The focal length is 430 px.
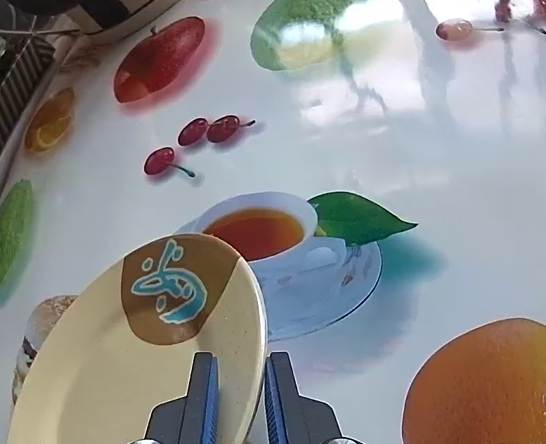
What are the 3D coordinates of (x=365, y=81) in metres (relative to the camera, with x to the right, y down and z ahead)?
(0.045, -0.068, 0.197)

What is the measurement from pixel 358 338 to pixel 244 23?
0.213 metres

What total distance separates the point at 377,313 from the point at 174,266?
0.077 metres

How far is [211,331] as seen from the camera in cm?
13.7

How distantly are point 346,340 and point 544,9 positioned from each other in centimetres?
19.2

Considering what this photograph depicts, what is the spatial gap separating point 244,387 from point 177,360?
37mm

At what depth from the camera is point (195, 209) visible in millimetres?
208

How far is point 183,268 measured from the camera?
15.8cm

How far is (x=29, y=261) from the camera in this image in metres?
0.259

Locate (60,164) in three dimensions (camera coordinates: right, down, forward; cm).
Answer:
(-15.6, -4.5, 29.0)

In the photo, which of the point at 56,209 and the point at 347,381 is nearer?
the point at 347,381

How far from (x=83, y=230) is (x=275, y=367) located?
18.1 cm

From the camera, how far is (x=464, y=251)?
0.143 m

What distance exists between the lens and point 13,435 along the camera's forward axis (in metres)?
0.147

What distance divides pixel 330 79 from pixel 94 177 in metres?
0.159

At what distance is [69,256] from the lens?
0.239 meters

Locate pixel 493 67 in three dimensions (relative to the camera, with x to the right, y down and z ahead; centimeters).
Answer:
(10.1, -7.1, 16.9)

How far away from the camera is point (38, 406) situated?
0.154 m

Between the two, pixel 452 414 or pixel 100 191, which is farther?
pixel 100 191

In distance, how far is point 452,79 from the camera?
176mm

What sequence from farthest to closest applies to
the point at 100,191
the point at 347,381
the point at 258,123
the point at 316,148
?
the point at 100,191
the point at 258,123
the point at 316,148
the point at 347,381

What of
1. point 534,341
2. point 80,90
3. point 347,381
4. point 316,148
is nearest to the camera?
point 534,341
